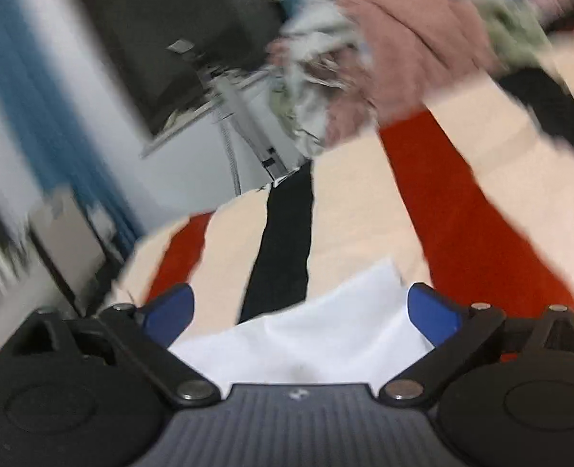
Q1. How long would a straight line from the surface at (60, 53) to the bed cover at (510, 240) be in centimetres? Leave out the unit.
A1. 215.4

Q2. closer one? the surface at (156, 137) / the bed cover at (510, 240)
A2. bed cover at (510, 240)

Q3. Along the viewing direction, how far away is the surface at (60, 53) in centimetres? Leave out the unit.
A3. 149.5

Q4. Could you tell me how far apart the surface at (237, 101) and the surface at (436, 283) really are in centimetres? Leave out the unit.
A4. 122.4

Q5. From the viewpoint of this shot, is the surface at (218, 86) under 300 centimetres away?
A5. Yes

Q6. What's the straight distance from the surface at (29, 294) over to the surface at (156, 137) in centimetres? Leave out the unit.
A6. 101.8

